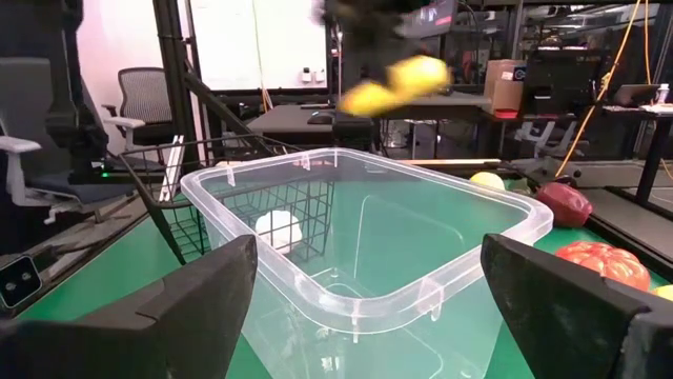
The tomato: how do the jaws need to move on all three axes to get there? 254 mm to the right, 125 mm down, 192 mm forward
